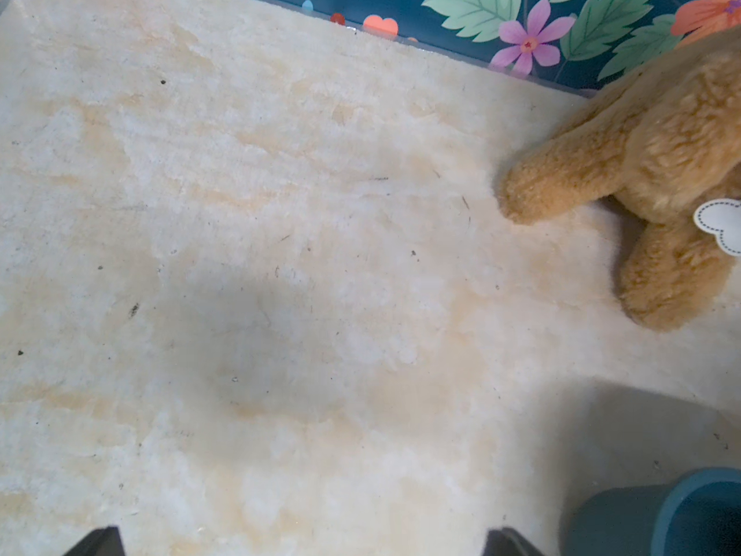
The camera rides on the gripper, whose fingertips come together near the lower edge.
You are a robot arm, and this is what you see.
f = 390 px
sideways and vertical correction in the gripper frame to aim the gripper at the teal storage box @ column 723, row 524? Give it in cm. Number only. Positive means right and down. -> (23.8, 10.9)
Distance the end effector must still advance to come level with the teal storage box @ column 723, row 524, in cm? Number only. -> 9.0
